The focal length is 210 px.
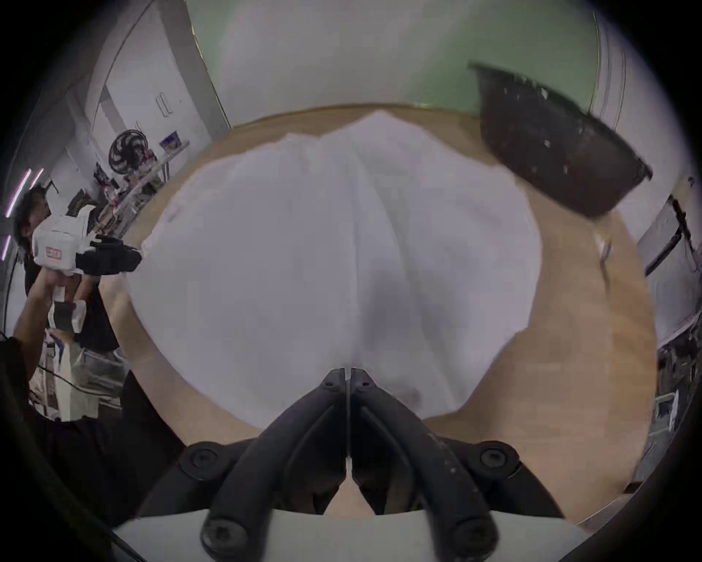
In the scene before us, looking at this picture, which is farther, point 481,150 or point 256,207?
point 481,150

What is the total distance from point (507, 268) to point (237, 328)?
235 millimetres

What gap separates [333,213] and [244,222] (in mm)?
100

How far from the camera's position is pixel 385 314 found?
0.15 meters

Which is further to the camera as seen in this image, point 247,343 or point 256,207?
point 256,207

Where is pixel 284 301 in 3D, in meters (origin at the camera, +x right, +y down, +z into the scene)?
(-0.052, 0.015, 0.154)

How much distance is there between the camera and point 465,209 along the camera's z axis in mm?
189

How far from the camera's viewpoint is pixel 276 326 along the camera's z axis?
0.15 m

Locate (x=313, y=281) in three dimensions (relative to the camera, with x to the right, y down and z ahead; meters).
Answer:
(-0.030, 0.000, 0.164)

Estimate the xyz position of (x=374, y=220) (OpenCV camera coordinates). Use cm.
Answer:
(2.1, -5.7, 18.8)

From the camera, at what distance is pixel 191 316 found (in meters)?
0.16

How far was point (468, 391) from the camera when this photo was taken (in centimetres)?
11.4

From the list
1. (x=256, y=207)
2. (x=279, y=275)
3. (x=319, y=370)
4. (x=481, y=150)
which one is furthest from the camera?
(x=481, y=150)

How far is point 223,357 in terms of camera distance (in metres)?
0.14

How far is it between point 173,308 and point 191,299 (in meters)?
0.03

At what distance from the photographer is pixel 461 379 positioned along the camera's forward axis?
0.389ft

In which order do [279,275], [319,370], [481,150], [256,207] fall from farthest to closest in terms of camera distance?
1. [481,150]
2. [256,207]
3. [279,275]
4. [319,370]

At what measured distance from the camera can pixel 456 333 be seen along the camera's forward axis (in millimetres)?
133

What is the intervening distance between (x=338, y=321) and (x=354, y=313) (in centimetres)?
1.3

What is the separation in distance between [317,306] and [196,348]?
11.7cm

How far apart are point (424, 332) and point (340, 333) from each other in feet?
0.20

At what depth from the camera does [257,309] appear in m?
0.15

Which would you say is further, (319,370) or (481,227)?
(481,227)
